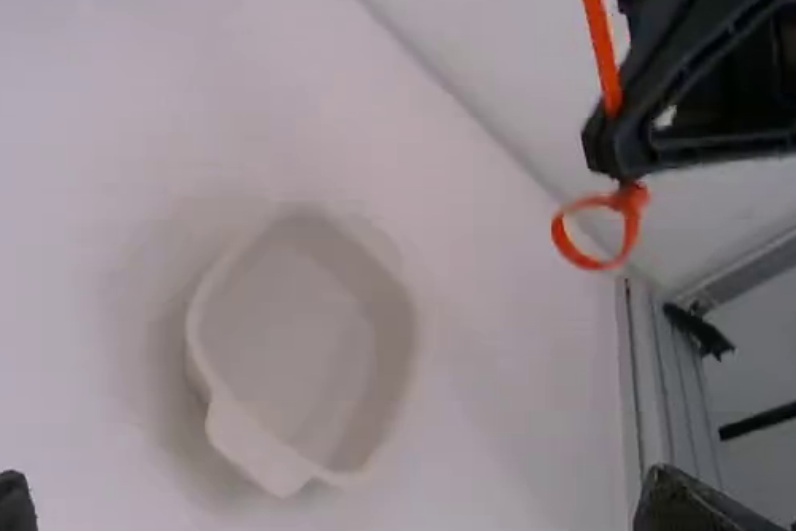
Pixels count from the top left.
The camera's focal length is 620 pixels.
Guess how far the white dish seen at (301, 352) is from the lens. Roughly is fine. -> 408 mm.
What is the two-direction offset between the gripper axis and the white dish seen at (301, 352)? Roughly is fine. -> Left: 22 mm, down: 151 mm.
